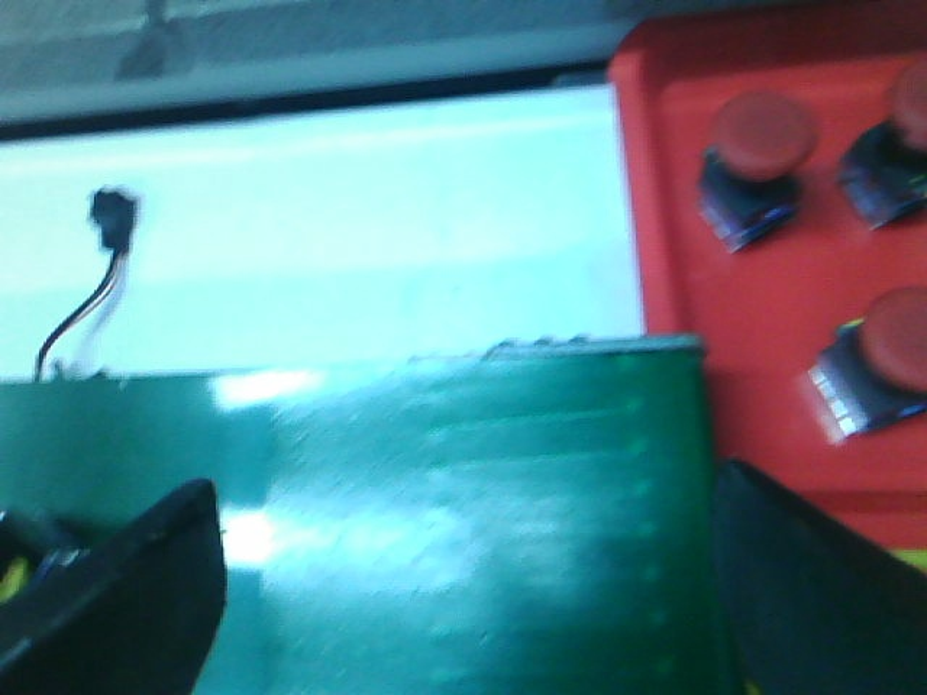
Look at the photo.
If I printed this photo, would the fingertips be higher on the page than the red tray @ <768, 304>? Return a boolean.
False

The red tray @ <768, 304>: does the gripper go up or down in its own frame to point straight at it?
Down

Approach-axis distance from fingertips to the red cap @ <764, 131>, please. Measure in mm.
185 millimetres

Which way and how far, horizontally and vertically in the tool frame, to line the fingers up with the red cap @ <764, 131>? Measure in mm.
Right: 111 millimetres, then up: 46 millimetres

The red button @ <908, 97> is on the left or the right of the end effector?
Right

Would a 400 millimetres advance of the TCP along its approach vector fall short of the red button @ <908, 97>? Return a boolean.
False

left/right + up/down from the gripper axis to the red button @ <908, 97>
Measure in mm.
Right: 163 millimetres, then up: 58 millimetres

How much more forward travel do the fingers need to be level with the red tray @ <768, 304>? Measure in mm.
212 millimetres

